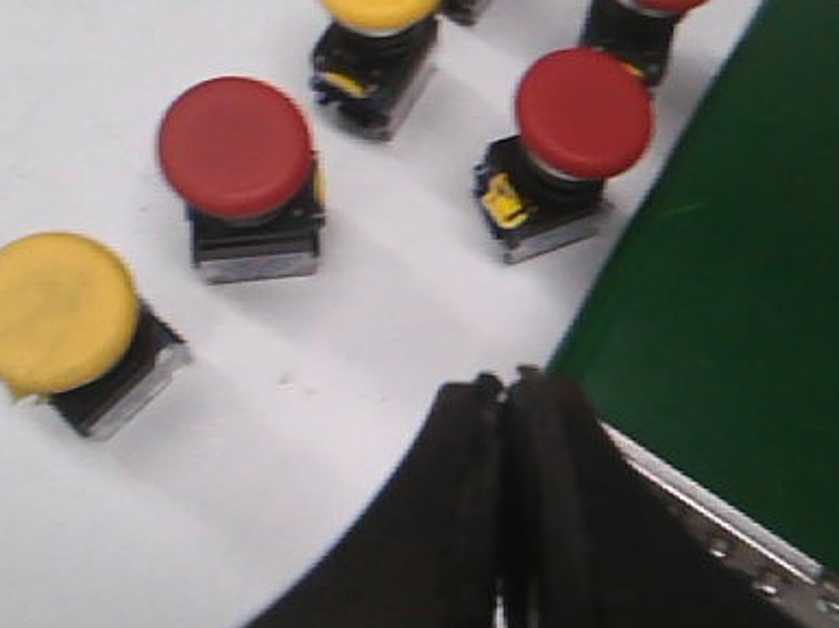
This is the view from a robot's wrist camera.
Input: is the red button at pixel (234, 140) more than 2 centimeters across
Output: Yes
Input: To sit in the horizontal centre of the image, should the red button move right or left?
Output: Right
